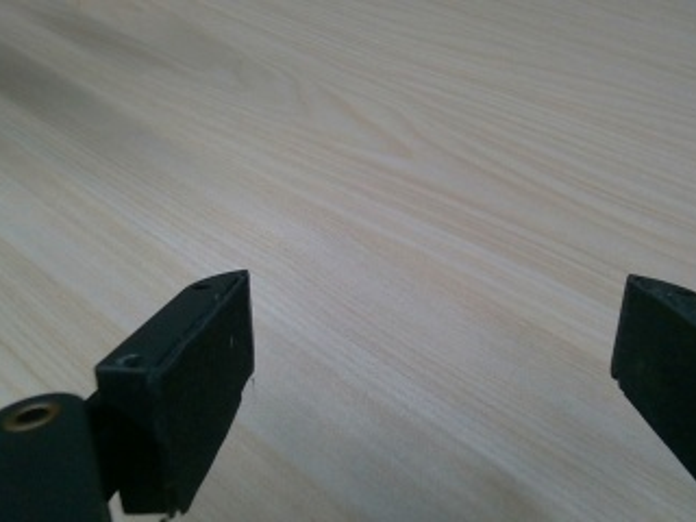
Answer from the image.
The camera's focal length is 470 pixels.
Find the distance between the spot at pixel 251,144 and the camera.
Around 0.215 m
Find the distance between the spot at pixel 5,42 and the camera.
Around 0.272 m
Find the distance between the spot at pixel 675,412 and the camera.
Around 0.076 m
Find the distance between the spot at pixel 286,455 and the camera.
Around 0.126 m
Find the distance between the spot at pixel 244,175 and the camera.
Around 0.201 m
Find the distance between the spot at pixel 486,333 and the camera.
Around 0.150 m
